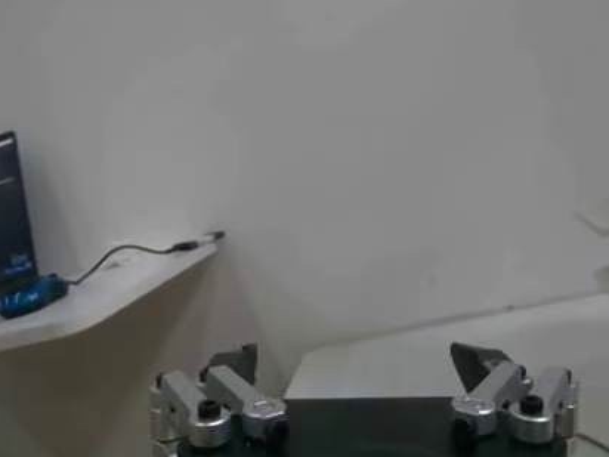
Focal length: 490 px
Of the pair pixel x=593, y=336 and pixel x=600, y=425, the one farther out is pixel x=593, y=336.
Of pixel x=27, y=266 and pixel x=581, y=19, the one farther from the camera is pixel x=27, y=266.
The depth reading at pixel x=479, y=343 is 62.8 centimetres.
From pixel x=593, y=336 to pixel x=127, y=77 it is 74.8 centimetres.
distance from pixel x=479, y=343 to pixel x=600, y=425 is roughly 21.8 centimetres
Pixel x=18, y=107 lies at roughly 82.1 centimetres from the camera.
